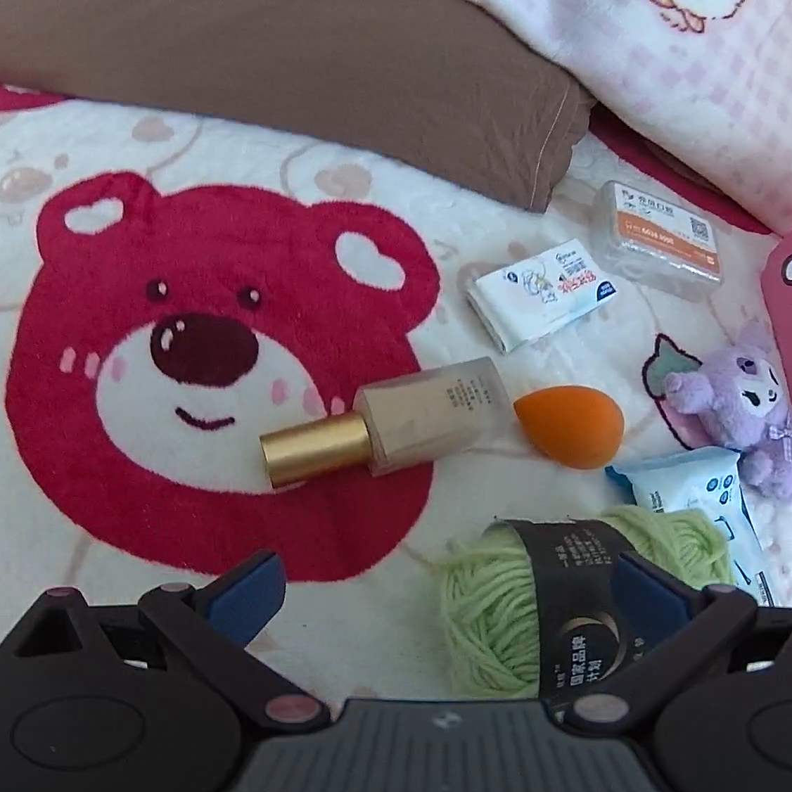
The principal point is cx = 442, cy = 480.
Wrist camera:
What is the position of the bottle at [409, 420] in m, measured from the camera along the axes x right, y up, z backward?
(-0.014, 0.005, -0.220)
